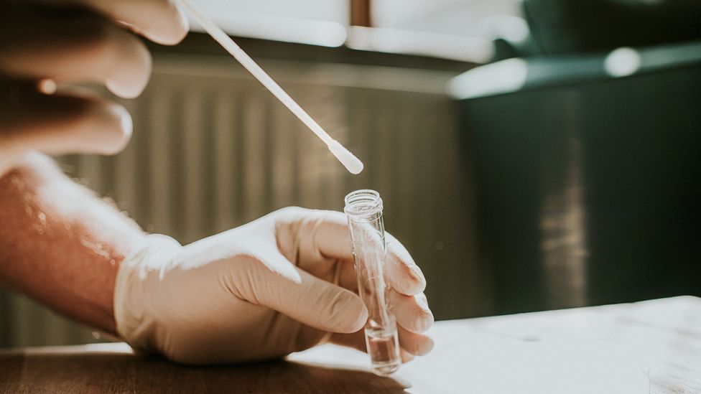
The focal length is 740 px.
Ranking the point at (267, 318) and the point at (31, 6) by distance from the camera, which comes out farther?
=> The point at (267, 318) is more distant.
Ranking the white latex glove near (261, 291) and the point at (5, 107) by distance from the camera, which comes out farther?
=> The white latex glove near (261, 291) is more distant.
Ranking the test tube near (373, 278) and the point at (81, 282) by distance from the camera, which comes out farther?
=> The point at (81, 282) is more distant.
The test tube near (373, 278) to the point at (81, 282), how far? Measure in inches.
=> 7.1 inches
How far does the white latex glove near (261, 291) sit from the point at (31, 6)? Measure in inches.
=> Estimated: 6.4 inches.
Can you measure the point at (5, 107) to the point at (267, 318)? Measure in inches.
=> 6.3 inches or so.
